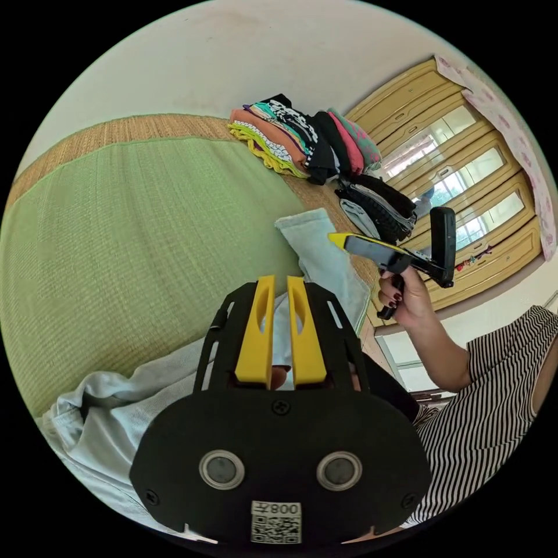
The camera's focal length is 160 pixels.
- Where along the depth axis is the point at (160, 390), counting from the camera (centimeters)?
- 16.5 centimetres
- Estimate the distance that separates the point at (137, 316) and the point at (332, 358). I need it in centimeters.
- 28.3 centimetres
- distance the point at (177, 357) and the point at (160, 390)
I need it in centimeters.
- 6.0 centimetres
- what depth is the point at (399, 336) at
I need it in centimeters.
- 162.0 centimetres
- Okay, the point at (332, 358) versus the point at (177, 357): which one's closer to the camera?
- The point at (332, 358)
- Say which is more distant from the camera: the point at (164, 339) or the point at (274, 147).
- The point at (274, 147)
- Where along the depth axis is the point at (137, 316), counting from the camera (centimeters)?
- 19.7 centimetres
